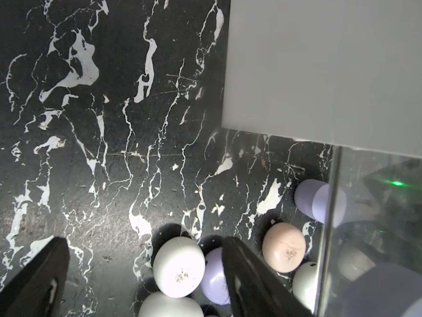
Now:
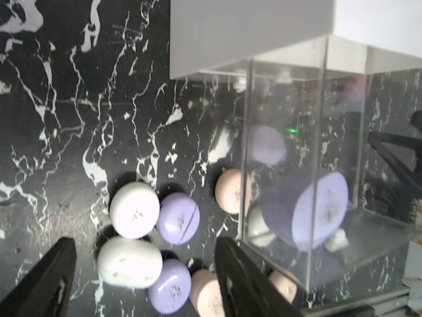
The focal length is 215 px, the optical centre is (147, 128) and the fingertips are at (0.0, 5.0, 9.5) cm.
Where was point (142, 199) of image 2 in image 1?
[189, 259]
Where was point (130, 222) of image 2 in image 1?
[176, 283]
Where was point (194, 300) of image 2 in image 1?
out of view
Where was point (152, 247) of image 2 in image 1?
[194, 305]
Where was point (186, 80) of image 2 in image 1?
[239, 128]
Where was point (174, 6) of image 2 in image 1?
[232, 51]
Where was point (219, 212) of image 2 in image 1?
[266, 268]
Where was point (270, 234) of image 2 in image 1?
out of view
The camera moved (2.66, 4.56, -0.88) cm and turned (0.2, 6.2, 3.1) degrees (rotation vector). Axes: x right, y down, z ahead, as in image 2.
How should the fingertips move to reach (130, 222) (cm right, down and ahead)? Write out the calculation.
Match in image 1: (176, 283)
Lens distortion: small
Without the rotation = (176, 283) rotated by (-0.2, -6.2, -3.1) degrees = (161, 281)
Parallax in y = 281 - 222 = 59 px
Pixels from centre = 281 - 128 = 153 px
Depth = (focal length * move down - pixels from centre * move ahead) / parallax = (215 * 4.56 - 153 * (-0.88)) / 59 = (980.4 - (-134.64)) / 59 = 1115.04 / 59 = 18.9 cm
Right of the camera ~ -1.5 cm
Down from the camera ~ 7.8 cm
From the fingertips = (right, down, depth) - fingertips = (-1.5, 7.8, 18.9) - (0.0, 5.0, 9.5) = (-1.5, 2.8, 9.4) cm
Is that point where the fingertips would close? no
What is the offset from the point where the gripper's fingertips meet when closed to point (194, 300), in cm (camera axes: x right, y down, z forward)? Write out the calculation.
Match in image 1: out of view, so can't triangulate
Depth ~ 24.2 cm
Right of the camera ~ 5.3 cm
Down from the camera ~ 18.2 cm
From the fingertips = (right, down, depth) - fingertips = (5.3, 18.2, 24.2) - (0.0, 5.0, 9.5) = (5.3, 13.2, 14.7) cm
Is that point where the fingertips would close? no
